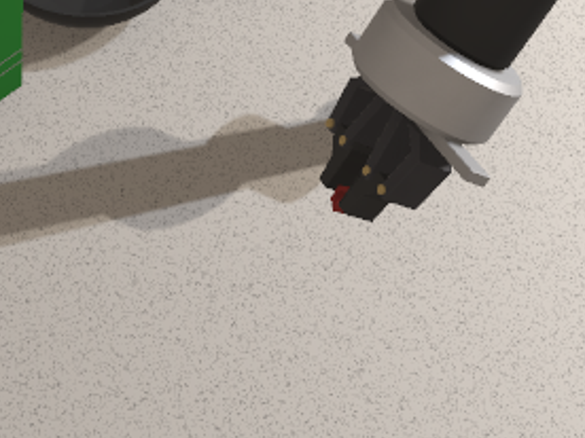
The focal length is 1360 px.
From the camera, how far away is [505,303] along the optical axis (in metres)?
1.063

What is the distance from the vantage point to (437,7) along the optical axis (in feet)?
1.988

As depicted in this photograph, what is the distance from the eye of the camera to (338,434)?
98.3 cm

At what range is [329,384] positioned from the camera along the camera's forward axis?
1.002 meters
